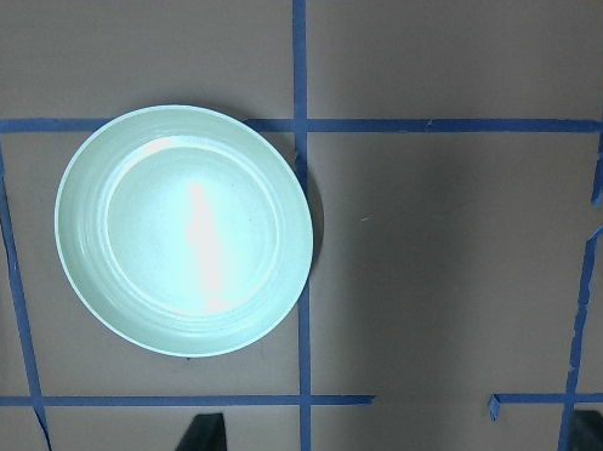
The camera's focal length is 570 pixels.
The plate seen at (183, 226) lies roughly 13 inches from the fingertips.
